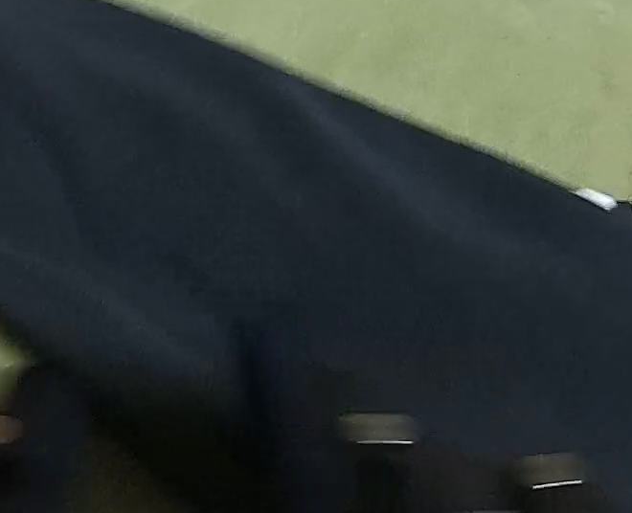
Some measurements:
Tell me if the surface at (230,167) is beyond 7.7 centimetres from the camera.
A) No
B) Yes
-> B
Tell me if the surface at (104,40) is beyond 30 centimetres from the camera.
A) Yes
B) No
-> B
Tell me if the surface at (609,378) is beyond 20 centimetres from the camera.
A) Yes
B) No
-> B
Tell me if the surface at (385,117) is beyond 40 centimetres from the camera.
A) Yes
B) No
-> B
Tell me if the surface at (621,154) is beyond 40 centimetres from the camera.
A) No
B) Yes
-> A
